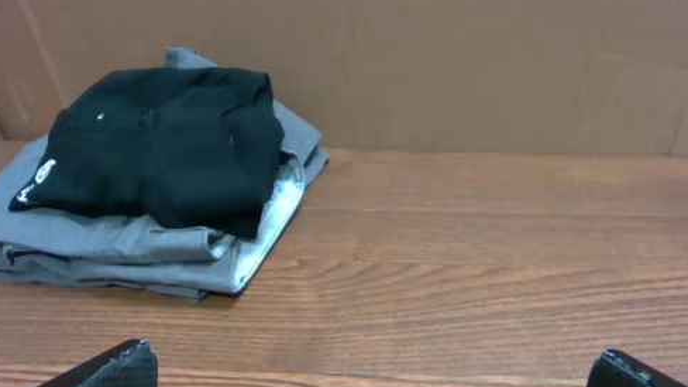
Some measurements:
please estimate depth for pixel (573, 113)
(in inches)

22.4 in.

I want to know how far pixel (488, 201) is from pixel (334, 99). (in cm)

23.3 cm.

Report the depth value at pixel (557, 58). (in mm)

536 mm.

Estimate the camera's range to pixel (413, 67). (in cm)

55.8 cm.

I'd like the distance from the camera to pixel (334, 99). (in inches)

23.2 in.

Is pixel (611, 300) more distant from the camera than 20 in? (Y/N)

N.

